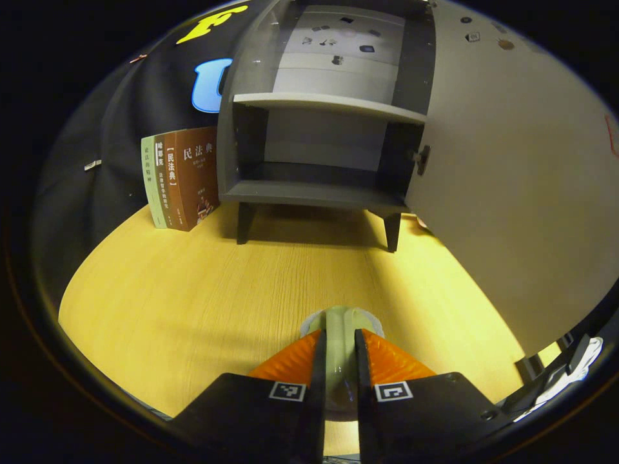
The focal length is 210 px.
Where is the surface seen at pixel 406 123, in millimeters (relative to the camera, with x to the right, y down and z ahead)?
(201, -274, 356)

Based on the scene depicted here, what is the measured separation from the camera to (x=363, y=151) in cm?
53.2

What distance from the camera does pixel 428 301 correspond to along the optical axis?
0.296m

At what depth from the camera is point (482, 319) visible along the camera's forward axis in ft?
0.800

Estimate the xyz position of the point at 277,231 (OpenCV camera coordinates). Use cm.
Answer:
(-7.3, -0.1, 46.2)

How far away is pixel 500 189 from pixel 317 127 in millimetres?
492

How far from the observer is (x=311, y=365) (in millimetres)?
88

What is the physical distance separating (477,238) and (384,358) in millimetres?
181

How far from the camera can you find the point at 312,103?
0.976ft

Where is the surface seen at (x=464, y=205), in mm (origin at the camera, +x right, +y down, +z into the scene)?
(184, -38, 195)

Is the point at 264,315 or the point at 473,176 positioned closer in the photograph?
the point at 473,176

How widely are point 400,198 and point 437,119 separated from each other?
196mm

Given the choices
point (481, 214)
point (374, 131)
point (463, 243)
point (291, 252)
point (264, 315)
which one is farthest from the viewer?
point (374, 131)

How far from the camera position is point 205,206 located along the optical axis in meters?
0.488

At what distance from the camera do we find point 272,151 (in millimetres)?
548

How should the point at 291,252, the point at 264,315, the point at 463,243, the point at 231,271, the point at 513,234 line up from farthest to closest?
the point at 291,252 → the point at 231,271 → the point at 264,315 → the point at 463,243 → the point at 513,234

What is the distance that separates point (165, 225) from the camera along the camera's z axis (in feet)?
1.444

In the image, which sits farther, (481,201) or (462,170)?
(462,170)

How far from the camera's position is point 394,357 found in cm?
8.7

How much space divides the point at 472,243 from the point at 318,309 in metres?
0.232

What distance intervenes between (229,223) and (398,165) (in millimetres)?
426

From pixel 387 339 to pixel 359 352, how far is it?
18.1 centimetres

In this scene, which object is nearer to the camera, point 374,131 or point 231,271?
point 231,271
